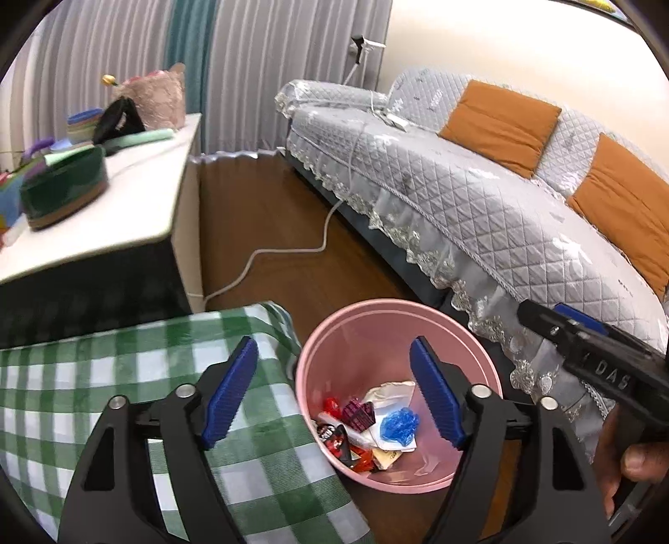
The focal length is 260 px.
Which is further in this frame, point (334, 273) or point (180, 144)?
point (334, 273)

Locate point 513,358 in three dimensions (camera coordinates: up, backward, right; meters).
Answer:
(-0.182, -0.431, 0.380)

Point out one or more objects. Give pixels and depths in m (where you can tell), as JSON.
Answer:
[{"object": "grey quilted sofa", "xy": [481, 201], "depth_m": 0.449}, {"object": "red-and-black snack wrapper", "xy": [335, 435], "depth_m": 0.295}, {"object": "white sideboard", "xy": [126, 209], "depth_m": 0.190}, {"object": "green-and-white checked cloth", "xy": [105, 377]}, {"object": "pink bin", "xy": [473, 347], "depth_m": 0.305}]

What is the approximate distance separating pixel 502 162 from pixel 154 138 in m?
1.15

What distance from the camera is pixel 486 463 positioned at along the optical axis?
0.04m

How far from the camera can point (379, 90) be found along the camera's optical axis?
1.78 meters

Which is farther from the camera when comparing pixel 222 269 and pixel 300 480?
pixel 222 269

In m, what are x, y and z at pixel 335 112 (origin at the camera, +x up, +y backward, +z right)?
(0.812, -1.129, 0.001)

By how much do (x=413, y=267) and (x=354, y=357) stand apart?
0.39 metres

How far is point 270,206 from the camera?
1.11 meters

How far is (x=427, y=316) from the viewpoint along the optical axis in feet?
1.13

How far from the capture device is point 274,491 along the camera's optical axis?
127 millimetres

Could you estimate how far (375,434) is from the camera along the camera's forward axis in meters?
0.36

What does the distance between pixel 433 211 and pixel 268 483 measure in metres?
0.59

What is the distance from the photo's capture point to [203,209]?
102.4cm

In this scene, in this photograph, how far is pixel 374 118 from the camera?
1.12m

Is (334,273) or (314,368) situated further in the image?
(334,273)

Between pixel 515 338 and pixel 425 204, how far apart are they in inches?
14.70
